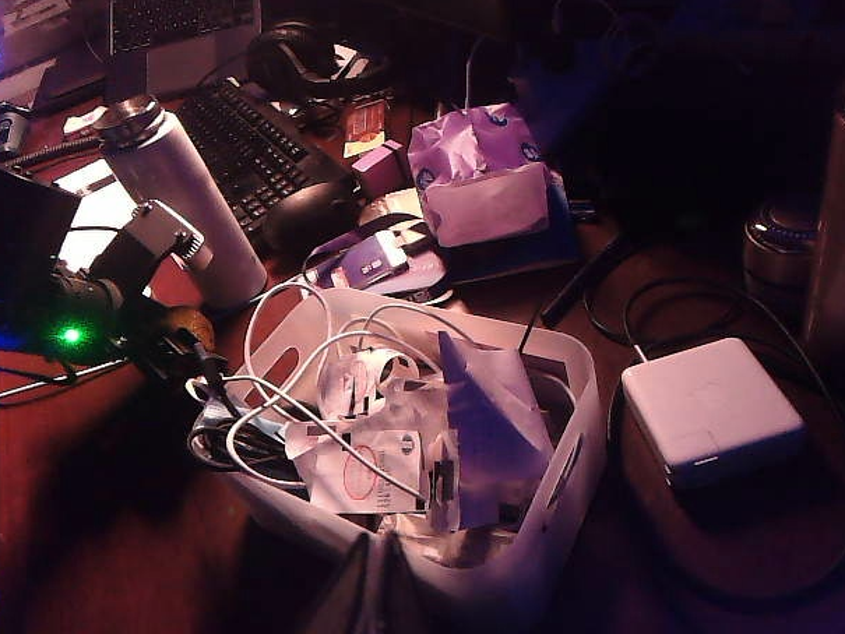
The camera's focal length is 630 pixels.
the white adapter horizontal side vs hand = right
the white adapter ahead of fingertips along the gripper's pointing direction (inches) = 9
